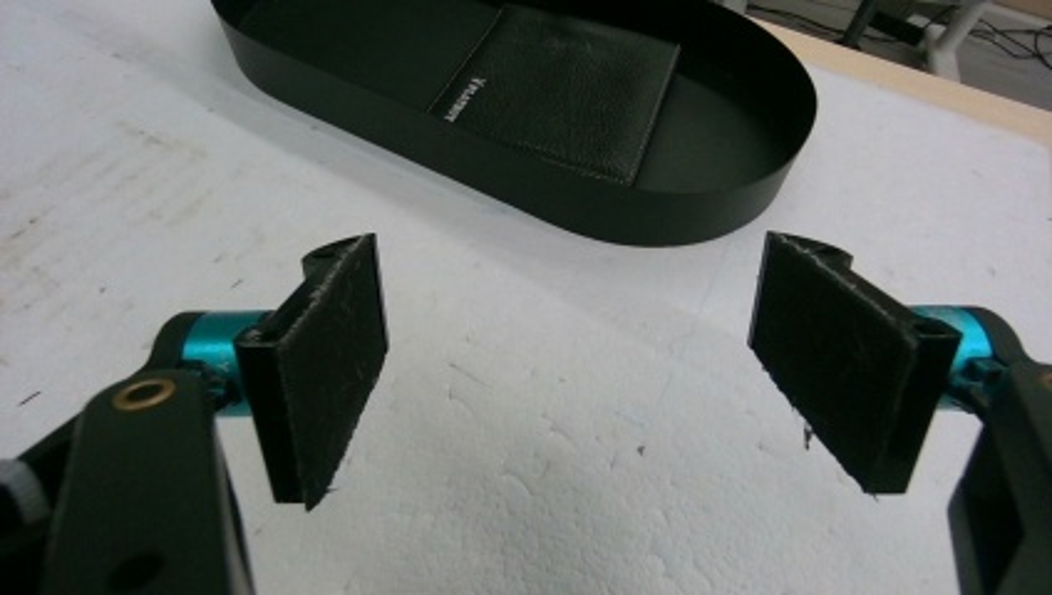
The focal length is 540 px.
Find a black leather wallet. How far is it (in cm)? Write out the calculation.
Position in the image: (564, 95)
Endpoints: (476, 55), (654, 118)
Apparent size = sqrt((654 - 476)^2 + (118 - 55)^2) = 189 px
Real size ≈ 9.0 cm
Distance from the camera = focal length * real size / apparent size = 540 * 9.0 / 189 = 25.7 cm
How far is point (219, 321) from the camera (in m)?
0.085
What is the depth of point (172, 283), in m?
0.186
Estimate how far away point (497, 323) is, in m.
0.187
